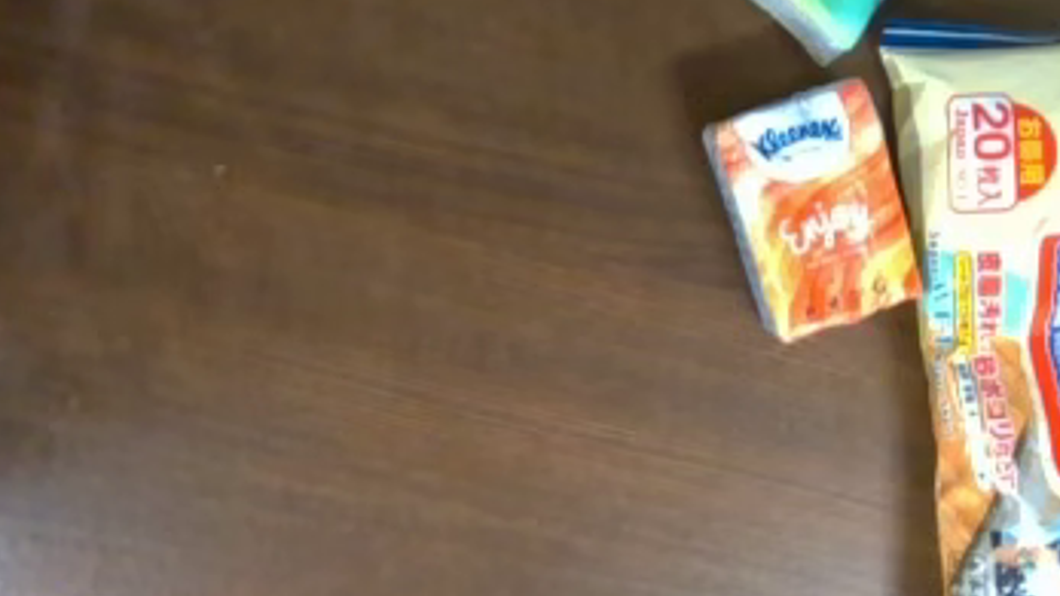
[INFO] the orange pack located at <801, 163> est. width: 2.1 inches
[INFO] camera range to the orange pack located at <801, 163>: 12.2 inches
